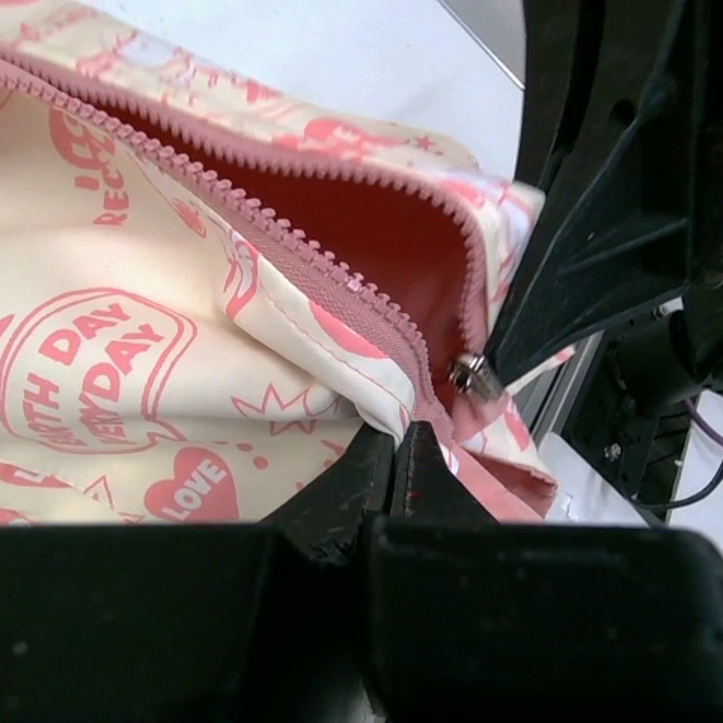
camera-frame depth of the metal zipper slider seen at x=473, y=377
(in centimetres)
16.8 centimetres

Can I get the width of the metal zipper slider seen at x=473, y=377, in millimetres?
11 millimetres

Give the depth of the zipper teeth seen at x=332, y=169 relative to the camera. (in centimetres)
15.9 centimetres

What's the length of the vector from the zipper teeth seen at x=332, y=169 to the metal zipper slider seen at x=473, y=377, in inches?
2.7 inches

